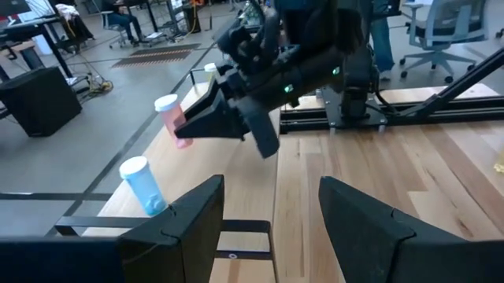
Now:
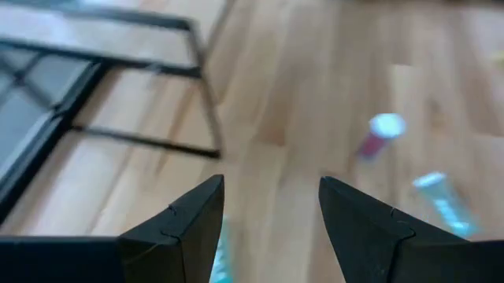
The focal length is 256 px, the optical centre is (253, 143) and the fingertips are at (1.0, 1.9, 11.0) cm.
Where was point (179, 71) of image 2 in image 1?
[254, 255]
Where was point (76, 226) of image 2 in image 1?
out of view
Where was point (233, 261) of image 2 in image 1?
out of view
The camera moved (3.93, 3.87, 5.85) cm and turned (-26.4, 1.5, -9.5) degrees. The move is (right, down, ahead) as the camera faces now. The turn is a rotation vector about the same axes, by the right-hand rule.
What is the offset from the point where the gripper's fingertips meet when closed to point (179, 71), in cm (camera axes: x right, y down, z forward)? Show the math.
Same point in image 1: (254, 255)
Lens distortion: small
Corrected for the turn = (254, 255) rotated by (26.4, -1.5, 9.5) degrees = (240, 129)
Parallax in x = 240 − 179 = 61 px
Pixels from centre = 240 − 253 = -13 px
Depth = (focal length × move right − pixels from centre × move ahead) / parallax = (256 × 3.93 − (-13) × 5.85) / 61 = (1006.08 − (-76.05)) / 61 = 1082.13 / 61 = 17.7 cm
Right of the camera = (x − centre x) × depth / focal length = (179 − 253) × 17.7 / 256 = -5.1 cm
Down from the camera = (y − centre y) × depth / focal length = (71 − 143) × 17.7 / 256 = -5.0 cm
Offset = (right, down, depth) − fingertips = (-5.1, -5.0, 17.7) − (1.0, 1.9, 11.0) = (-6.1, -6.9, 6.7) cm
Between the fingers? no
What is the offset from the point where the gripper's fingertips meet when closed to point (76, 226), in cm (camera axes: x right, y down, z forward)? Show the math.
Same point in image 1: out of view, so can't triangulate
Depth ≈ 26.4 cm
Right of the camera ≈ -18.5 cm
Down from the camera ≈ 8.6 cm
Offset = (right, down, depth) − fingertips = (-18.5, 8.6, 26.4) − (1.0, 1.9, 11.0) = (-19.5, 6.7, 15.4) cm
Between the fingers? no
